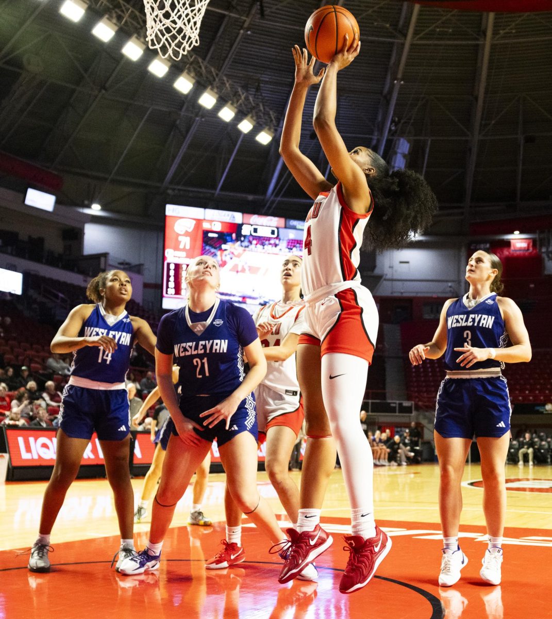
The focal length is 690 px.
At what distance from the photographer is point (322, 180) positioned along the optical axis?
3932 mm

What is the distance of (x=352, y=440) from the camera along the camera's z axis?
330 cm

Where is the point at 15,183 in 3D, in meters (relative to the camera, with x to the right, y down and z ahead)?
(-9.45, -4.57, 25.03)

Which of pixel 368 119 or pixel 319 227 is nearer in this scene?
pixel 319 227

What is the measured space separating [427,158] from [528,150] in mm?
3952

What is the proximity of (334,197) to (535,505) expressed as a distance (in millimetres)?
7540

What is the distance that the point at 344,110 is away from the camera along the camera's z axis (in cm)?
2473

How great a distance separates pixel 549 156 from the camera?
2752 cm

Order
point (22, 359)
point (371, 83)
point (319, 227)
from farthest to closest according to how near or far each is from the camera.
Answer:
1. point (371, 83)
2. point (22, 359)
3. point (319, 227)

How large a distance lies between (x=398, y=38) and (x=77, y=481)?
16.0 meters

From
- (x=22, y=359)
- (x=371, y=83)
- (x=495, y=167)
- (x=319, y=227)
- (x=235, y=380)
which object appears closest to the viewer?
(x=319, y=227)

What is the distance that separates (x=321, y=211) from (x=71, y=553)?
134 inches

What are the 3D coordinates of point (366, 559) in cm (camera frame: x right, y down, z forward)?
(43, 117, 324)

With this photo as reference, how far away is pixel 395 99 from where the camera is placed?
2336cm

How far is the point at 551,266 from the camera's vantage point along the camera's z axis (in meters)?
31.3

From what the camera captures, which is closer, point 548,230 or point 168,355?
point 168,355

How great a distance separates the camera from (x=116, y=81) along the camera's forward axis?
75.4ft

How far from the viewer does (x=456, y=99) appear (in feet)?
79.4

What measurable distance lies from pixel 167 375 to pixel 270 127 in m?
19.9

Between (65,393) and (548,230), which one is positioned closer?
(65,393)

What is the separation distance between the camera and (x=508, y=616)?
11.4ft

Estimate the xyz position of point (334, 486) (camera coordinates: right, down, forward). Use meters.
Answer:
(1.11, 3.36, 13.13)

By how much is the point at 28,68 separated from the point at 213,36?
5912mm
